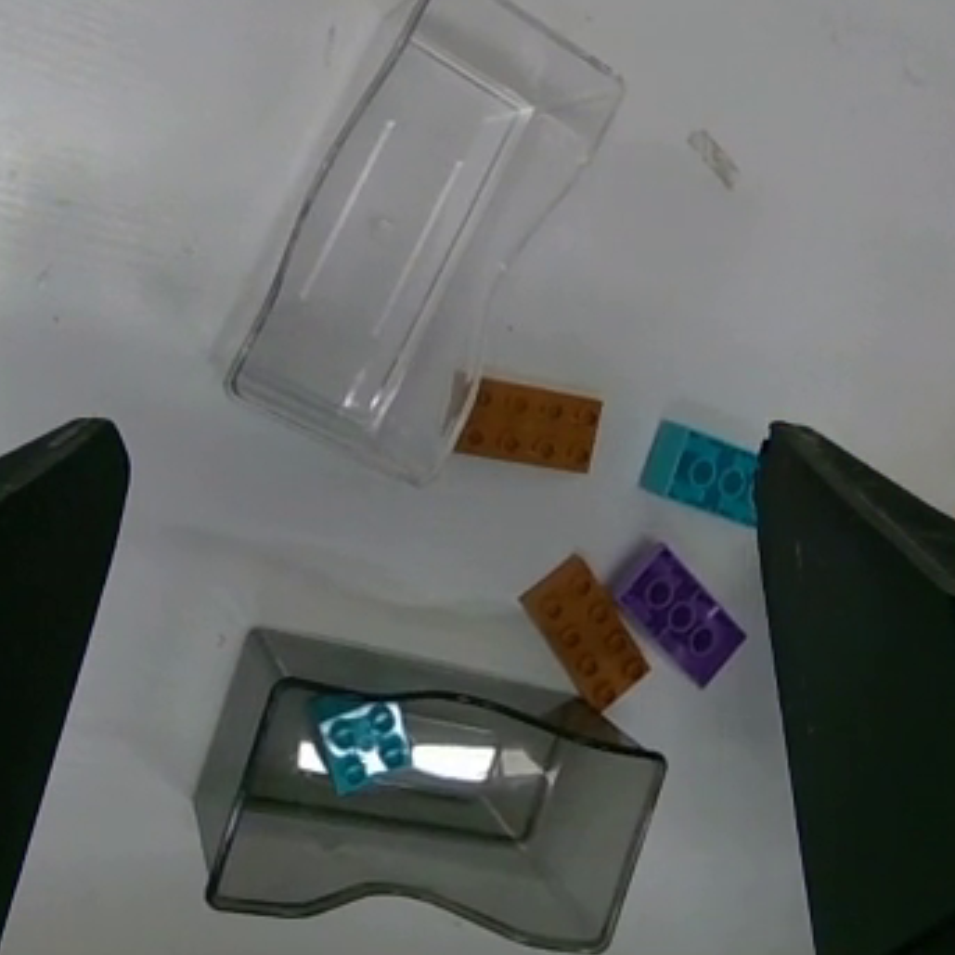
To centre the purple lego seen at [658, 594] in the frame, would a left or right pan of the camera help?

Right

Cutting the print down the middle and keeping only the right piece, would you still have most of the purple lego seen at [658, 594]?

Yes

